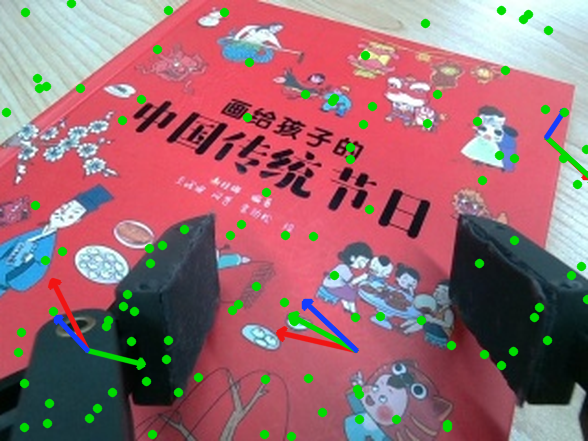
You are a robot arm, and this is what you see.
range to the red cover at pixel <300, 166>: 0.132 metres
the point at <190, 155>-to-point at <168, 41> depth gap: 0.039 metres
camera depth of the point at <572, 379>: 0.063 metres
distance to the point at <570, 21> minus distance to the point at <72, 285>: 0.090 metres
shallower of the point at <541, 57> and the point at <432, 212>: the point at <432, 212>
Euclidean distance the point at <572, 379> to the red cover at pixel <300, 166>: 0.092 metres
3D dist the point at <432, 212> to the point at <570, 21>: 0.161 metres
